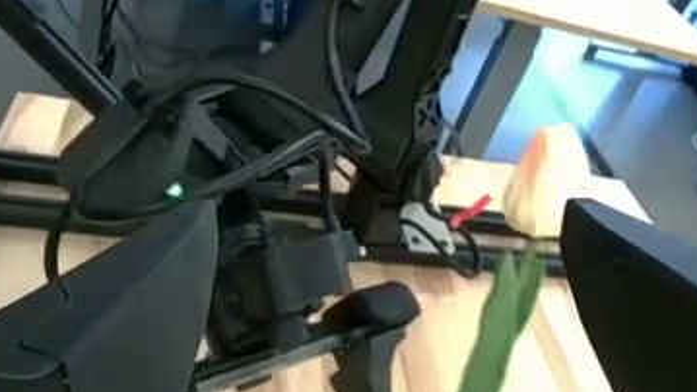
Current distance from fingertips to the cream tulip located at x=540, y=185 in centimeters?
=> 16.1
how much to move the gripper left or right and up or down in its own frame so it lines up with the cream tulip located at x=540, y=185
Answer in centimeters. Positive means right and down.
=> [6.8, 5.7]
